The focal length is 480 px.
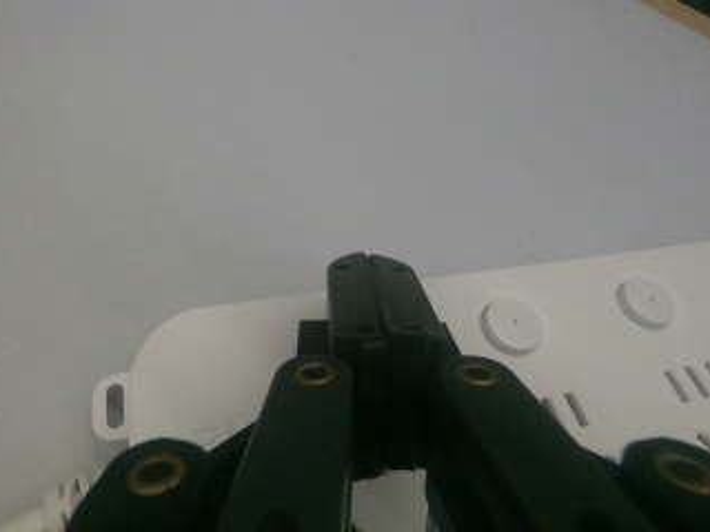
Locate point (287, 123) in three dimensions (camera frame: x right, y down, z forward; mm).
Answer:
(-28, -59, 197)

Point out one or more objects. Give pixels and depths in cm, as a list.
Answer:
- power strip (617, 342): 13.1 cm

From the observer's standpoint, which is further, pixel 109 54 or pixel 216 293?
pixel 109 54

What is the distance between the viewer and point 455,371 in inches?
2.87

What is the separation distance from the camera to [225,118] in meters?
0.190

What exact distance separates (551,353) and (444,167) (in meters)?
0.101

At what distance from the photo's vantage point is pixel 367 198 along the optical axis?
183 millimetres

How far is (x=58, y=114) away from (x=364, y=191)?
120 millimetres

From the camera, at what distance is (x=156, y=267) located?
0.480 ft

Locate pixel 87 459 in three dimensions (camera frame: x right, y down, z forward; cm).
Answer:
(-6.6, 4.8, 11.3)

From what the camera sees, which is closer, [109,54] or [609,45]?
[109,54]

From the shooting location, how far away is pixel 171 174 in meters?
0.168

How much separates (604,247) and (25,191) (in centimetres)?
21.4

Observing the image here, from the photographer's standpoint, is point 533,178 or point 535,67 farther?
point 535,67

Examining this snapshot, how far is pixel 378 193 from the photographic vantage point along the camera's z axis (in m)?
0.186

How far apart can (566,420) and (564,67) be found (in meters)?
0.222

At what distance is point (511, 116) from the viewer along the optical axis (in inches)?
9.25

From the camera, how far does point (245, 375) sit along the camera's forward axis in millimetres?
108
